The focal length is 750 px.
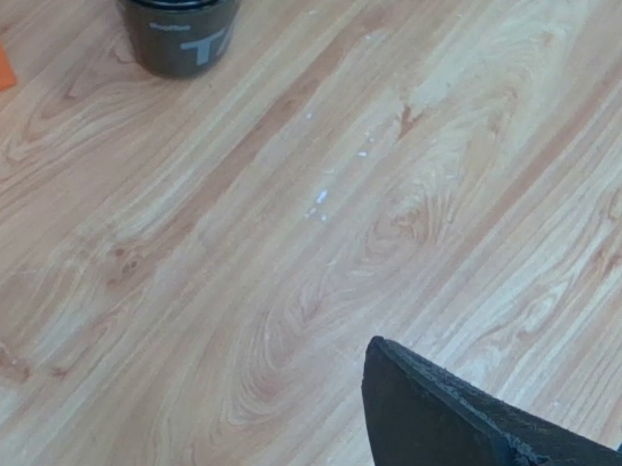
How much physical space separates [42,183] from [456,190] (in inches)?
9.86

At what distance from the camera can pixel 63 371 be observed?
400 millimetres

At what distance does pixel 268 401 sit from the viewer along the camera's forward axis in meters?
0.414

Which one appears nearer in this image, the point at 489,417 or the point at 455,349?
the point at 489,417

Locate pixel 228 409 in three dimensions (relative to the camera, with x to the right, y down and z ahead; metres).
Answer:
(-0.047, 0.098, 0.409)

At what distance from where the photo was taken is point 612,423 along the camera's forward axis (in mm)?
441

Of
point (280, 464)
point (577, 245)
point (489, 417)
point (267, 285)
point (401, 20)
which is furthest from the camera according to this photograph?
point (401, 20)

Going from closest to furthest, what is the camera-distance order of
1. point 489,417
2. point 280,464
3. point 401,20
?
1. point 489,417
2. point 280,464
3. point 401,20

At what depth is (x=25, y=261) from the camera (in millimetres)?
418

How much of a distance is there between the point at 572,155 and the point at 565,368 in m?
0.132

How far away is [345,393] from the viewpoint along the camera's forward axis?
1.386ft

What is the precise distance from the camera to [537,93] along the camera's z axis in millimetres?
504

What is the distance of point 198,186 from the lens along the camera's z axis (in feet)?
1.476

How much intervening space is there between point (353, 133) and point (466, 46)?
98 millimetres

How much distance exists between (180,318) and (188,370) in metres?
0.030

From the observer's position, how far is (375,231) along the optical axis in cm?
45.7

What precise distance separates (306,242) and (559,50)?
0.689 feet

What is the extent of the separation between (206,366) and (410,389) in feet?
0.994

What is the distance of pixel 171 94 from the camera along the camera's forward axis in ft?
1.534

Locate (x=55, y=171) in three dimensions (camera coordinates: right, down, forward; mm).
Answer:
(-157, -38, 439)

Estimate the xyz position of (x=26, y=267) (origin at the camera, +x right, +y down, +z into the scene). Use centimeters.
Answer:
(-16.7, 2.0, 41.7)

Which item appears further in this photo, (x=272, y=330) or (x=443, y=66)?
(x=443, y=66)

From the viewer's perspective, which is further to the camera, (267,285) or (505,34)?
(505,34)
